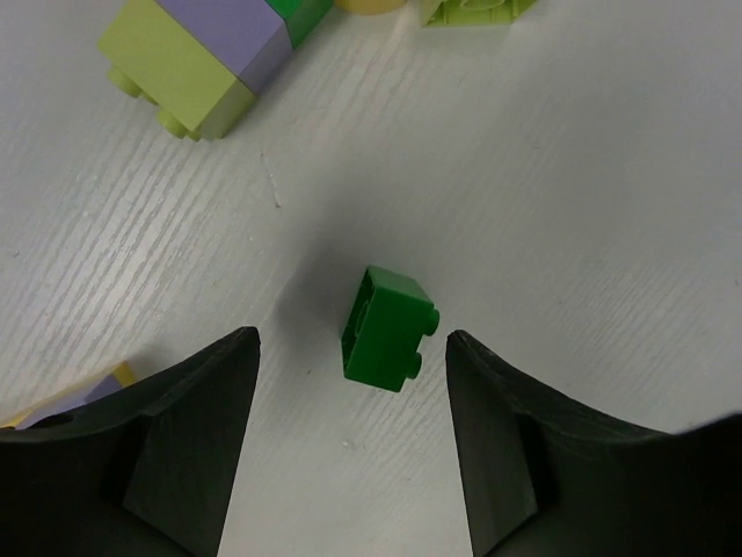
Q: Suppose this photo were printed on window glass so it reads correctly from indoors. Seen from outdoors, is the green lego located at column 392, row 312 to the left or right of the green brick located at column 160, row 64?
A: left
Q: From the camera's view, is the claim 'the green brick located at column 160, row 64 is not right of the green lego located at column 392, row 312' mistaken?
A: no
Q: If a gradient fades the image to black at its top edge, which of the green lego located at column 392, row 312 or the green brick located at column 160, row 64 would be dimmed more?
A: the green brick
